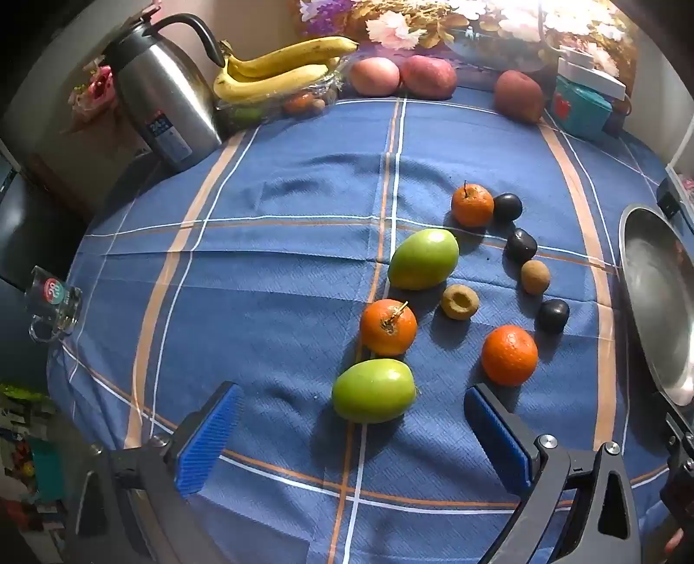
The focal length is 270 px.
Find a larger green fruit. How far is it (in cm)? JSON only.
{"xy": [377, 390], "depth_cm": 14.4}
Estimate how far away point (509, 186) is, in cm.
21.0
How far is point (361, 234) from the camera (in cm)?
21.7
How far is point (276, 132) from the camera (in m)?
0.30
